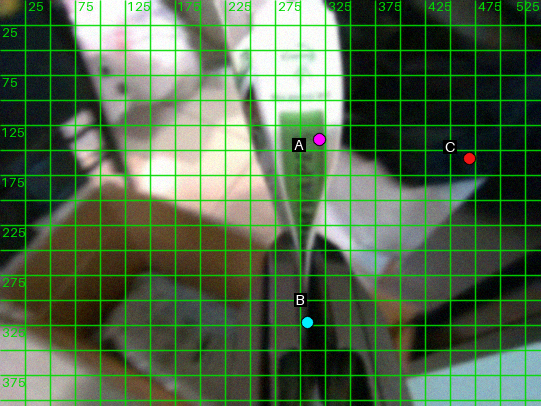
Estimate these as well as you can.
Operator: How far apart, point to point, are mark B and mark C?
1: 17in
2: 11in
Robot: 1
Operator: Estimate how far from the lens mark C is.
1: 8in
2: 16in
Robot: 2
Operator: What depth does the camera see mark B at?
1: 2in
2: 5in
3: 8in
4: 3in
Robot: 4
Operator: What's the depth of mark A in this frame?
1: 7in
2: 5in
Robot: 2
